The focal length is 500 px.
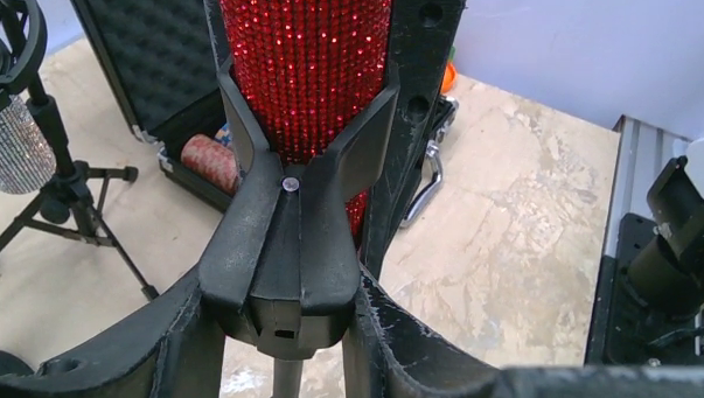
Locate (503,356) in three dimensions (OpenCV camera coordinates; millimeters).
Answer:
(127, 133, 439)

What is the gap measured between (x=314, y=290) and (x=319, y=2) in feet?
0.201

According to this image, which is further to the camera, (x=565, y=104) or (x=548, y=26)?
(x=565, y=104)

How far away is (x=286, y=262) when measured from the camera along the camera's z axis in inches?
4.36

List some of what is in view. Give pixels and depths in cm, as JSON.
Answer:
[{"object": "matt black plastic clip", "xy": [293, 242], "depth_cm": 11.4}]

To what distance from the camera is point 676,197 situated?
1.377 ft

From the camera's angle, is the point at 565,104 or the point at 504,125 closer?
the point at 504,125

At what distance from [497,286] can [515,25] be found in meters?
0.387

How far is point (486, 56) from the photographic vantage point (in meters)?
0.740

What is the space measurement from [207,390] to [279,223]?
0.040m

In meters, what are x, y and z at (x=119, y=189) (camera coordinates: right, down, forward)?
(-0.236, -0.009, 0.491)

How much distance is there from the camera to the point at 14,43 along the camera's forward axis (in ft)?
0.773

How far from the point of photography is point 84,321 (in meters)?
0.393

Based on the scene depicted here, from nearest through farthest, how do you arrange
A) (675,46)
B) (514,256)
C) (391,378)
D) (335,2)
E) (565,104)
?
(391,378) → (335,2) → (514,256) → (675,46) → (565,104)

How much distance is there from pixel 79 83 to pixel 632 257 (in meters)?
0.653

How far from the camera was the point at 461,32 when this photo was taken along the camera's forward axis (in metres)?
0.731

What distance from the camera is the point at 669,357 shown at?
0.453 meters

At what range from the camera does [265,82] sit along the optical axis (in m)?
0.124
